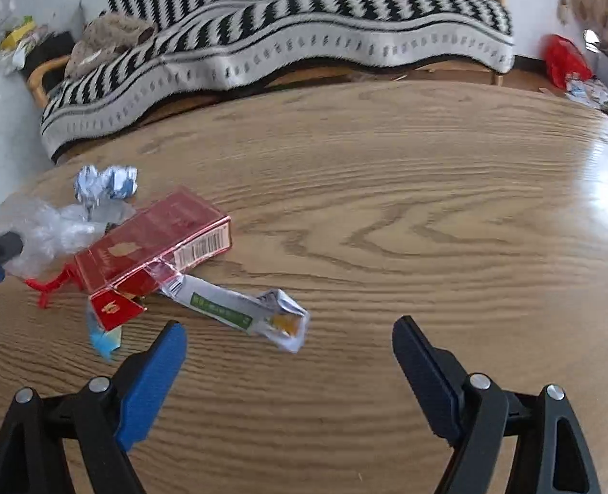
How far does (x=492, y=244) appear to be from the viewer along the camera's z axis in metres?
0.145

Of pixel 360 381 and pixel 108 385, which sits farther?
pixel 360 381

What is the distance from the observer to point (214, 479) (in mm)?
97

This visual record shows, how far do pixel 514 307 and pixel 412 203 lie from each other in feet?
0.289

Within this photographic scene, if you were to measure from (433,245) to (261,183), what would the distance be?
4.86 inches

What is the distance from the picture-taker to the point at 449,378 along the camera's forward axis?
2.82 inches

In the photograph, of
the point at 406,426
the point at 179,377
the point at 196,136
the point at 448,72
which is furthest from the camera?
the point at 448,72

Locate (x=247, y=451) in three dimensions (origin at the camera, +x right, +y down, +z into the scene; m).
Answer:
(-0.024, 0.090, 0.105)

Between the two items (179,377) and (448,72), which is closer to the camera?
(179,377)

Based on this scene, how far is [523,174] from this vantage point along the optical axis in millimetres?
172

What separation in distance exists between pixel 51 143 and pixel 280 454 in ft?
3.959

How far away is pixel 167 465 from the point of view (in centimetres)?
10.2

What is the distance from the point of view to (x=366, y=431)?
10.5cm

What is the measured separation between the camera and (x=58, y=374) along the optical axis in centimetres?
13.5

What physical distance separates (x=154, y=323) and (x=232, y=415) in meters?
0.072

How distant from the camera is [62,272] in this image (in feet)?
0.586

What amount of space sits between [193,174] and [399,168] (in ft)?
0.532

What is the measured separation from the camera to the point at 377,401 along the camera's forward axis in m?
0.112

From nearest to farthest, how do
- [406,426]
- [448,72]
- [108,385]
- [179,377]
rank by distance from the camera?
[108,385], [406,426], [179,377], [448,72]

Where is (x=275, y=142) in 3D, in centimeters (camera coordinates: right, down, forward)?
(-2.3, -8.6, 23.3)

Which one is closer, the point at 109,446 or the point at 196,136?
the point at 109,446

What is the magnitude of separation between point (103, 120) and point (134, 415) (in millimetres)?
992

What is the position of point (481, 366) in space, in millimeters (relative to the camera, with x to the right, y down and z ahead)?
(82, 55, 110)
